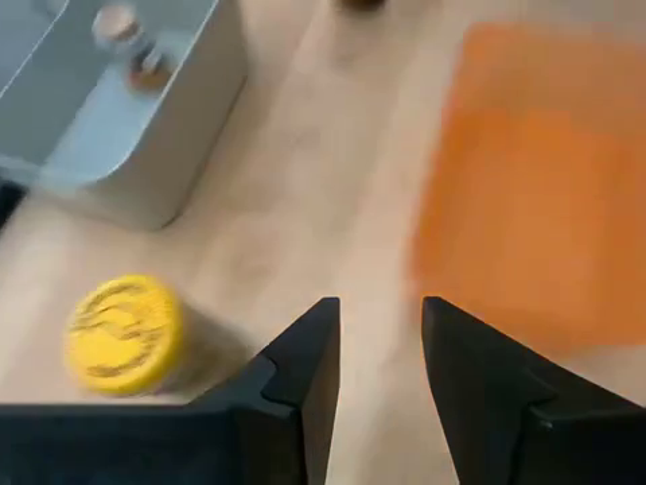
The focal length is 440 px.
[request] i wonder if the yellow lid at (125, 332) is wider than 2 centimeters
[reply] yes
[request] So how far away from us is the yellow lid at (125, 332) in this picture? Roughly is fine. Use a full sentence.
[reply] The yellow lid at (125, 332) appears at a camera distance of 17 centimeters.
